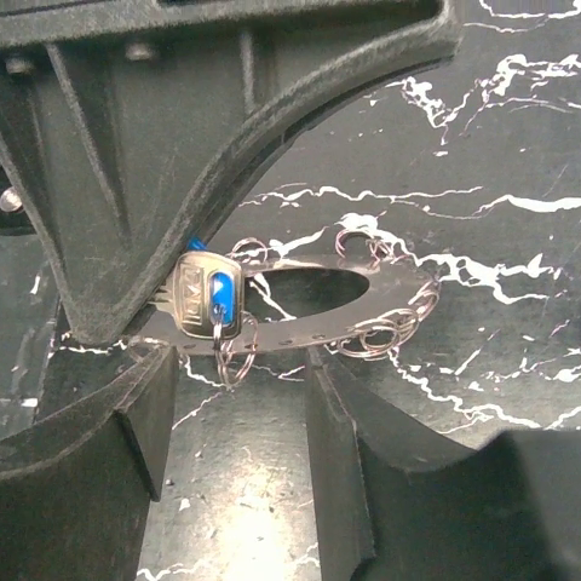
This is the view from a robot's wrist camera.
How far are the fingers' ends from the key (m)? 0.023
